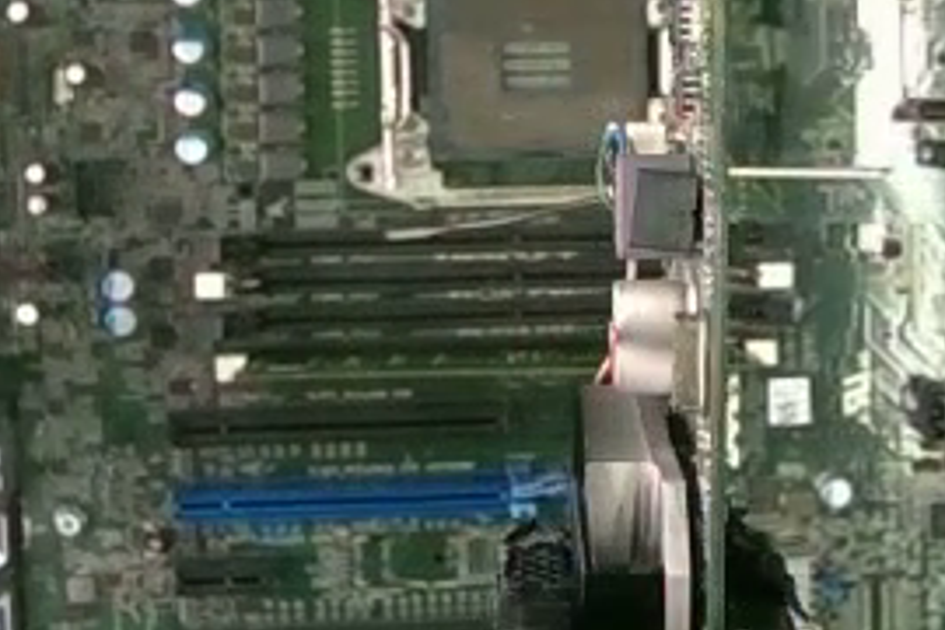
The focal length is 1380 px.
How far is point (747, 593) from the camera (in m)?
0.136
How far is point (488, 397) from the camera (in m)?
0.375
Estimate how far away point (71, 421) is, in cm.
37.1
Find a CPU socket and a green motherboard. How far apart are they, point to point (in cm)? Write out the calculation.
CPU socket: pixel (519, 47), depth: about 37.2 cm
Green motherboard: pixel (299, 337), depth: about 37.1 cm
Difference across the image: about 9.8 cm
Depth difference = 37.2 - 37.1 = 0.1 cm
Straight-line distance = sqrt(difference across the image^2 + depth difference^2) = sqrt(9.8^2 + 0.1^2) = 9.8 cm
